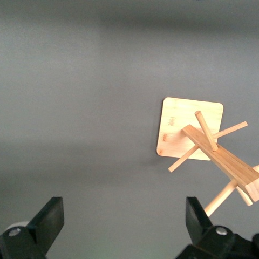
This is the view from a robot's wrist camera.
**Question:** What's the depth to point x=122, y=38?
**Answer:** About 529mm

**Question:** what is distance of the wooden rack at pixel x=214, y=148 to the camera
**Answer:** About 343mm

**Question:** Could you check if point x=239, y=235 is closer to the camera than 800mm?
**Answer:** Yes

